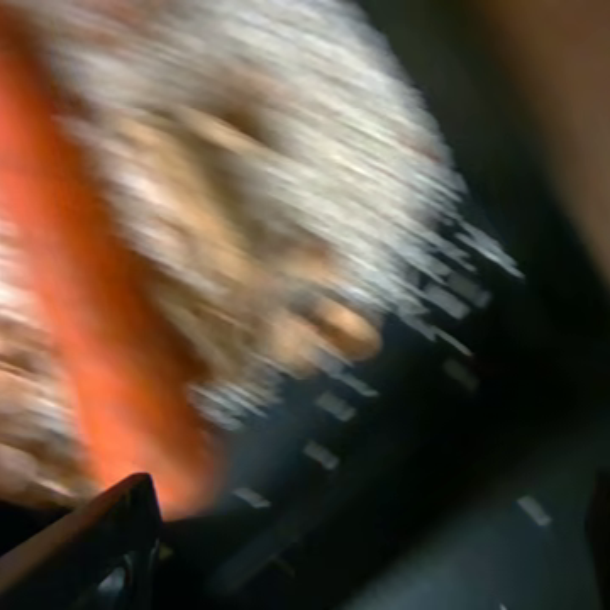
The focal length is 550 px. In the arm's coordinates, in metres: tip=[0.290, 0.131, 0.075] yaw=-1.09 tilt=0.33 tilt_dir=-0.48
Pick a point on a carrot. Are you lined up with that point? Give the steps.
Carrot: at (73, 288)
Spot straight below the gripper: (302, 342)
Error right in the image ≈ -0.060 m
Error up in the image ≈ 0.024 m
Image right, in the arm's axes = (cos(yaw), sin(yaw)) = (cos(-1.09), sin(-1.09)) = (0.462, -0.887)
Image up, in the arm's axes = (-sin(yaw), cos(yaw)) = (0.887, 0.462)
Move = error right × image right + error up × image up = -0.060 × (0.462, -0.887) + 0.024 × (0.887, 0.462) = (-0.006, 0.064) m
New position = tip + move = (0.290, 0.131) + (-0.006, 0.064) = (0.284, 0.195) m
Length of the move = √((-0.006)² + 0.064²) = 0.064 m
Lined up (within 0.02 m)? 0.064 ≥ 0.02, so no
